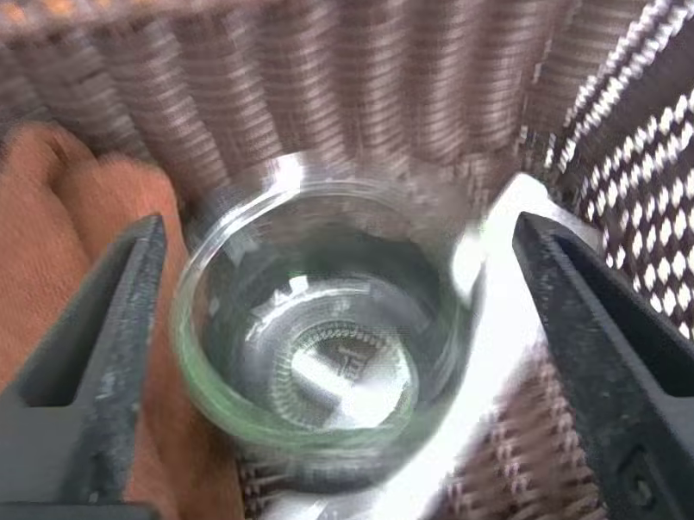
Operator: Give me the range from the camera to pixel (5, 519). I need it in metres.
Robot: Approximately 0.061 m
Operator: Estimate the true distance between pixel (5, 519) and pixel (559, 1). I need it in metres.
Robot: Approximately 0.176 m
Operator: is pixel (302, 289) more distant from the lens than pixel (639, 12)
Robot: Yes
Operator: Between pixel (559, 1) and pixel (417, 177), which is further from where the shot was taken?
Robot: Pixel (417, 177)
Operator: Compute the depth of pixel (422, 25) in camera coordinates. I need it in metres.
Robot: Approximately 0.155 m
